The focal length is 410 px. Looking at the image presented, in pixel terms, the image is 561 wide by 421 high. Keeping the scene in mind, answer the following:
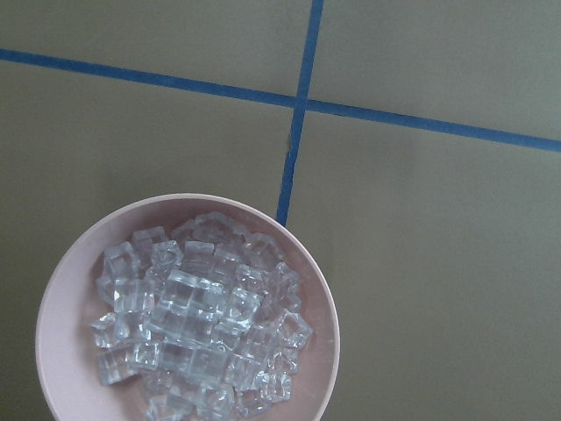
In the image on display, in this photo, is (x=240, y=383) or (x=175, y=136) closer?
(x=240, y=383)

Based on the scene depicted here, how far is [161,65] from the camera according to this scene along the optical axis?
0.365 metres

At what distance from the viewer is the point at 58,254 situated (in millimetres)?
364

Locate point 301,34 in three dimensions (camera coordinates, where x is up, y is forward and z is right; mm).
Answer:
(158, 366, 18)

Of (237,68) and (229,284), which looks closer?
(229,284)

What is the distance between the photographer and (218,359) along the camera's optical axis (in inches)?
12.19

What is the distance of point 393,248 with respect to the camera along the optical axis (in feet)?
1.204

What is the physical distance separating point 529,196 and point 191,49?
13.15 inches

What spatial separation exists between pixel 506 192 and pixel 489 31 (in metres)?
0.148

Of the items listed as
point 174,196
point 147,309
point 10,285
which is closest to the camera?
point 174,196

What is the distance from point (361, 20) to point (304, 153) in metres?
0.131

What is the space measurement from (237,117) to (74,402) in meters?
0.256

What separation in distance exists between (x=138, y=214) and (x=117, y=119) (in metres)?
0.127

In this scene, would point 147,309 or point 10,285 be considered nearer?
point 147,309

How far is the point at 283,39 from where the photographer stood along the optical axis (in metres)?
0.366

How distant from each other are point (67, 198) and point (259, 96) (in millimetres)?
196

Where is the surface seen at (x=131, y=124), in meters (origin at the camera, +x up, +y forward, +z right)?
(0.077, 0.364, -0.134)

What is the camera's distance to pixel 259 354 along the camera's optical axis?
1.035ft

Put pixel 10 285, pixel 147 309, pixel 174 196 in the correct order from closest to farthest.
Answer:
1. pixel 174 196
2. pixel 147 309
3. pixel 10 285

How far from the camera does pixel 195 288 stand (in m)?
0.304

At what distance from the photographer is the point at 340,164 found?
0.367 m

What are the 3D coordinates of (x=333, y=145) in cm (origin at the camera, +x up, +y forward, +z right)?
(5.8, 36.7, 4.7)

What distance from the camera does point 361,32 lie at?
0.367m
